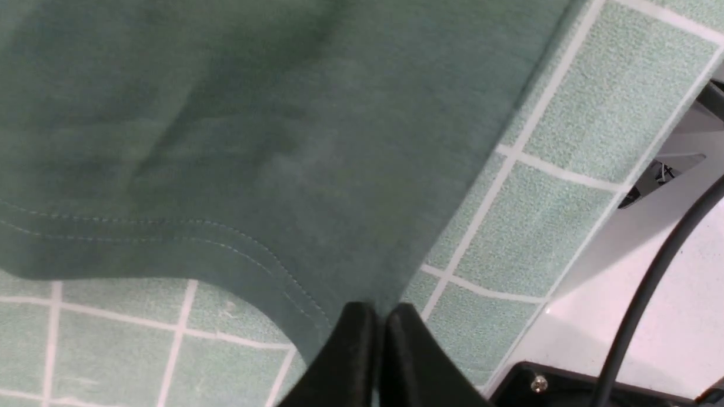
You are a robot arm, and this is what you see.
the spot at pixel (154, 11) observed depth = 5 inches
the spot at pixel (186, 260) z distance from camera = 7 inches
the spot at pixel (307, 346) or the spot at pixel (487, 24) nearer camera = the spot at pixel (487, 24)
the spot at pixel (377, 222) distance from viewpoint = 6 inches
